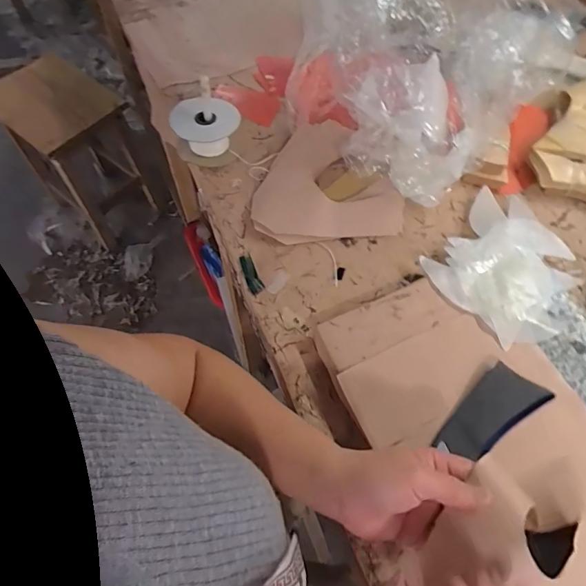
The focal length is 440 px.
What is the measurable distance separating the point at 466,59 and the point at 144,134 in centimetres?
140.9

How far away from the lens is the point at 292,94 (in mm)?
661

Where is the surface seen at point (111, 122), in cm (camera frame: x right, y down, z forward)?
(-44.8, -42.4, 109.2)

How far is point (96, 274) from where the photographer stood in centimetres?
136.6

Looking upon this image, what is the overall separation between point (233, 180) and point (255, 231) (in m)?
0.09

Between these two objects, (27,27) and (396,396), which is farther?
(27,27)

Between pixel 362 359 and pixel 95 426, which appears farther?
pixel 362 359

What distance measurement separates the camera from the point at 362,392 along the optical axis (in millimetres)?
462

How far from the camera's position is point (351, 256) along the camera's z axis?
558mm

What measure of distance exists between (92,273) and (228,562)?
125.3 centimetres

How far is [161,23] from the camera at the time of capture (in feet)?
2.43

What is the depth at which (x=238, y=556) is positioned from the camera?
28.1 cm

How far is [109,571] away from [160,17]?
81.6 cm

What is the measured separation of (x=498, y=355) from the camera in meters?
0.47

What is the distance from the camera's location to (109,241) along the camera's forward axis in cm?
136.5

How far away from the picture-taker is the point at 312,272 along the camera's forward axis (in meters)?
0.55

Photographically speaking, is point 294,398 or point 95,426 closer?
point 95,426

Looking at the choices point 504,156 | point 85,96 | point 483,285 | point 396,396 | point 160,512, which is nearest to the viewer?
point 160,512

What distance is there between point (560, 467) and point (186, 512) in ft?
1.17

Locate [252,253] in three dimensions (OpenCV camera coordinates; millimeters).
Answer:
(-50, -50, 555)

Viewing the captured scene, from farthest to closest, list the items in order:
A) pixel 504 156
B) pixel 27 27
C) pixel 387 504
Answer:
pixel 27 27
pixel 504 156
pixel 387 504

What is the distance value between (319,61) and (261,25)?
0.786 feet

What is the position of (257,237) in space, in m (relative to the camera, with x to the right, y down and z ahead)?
(-0.044, -0.071, 0.560)
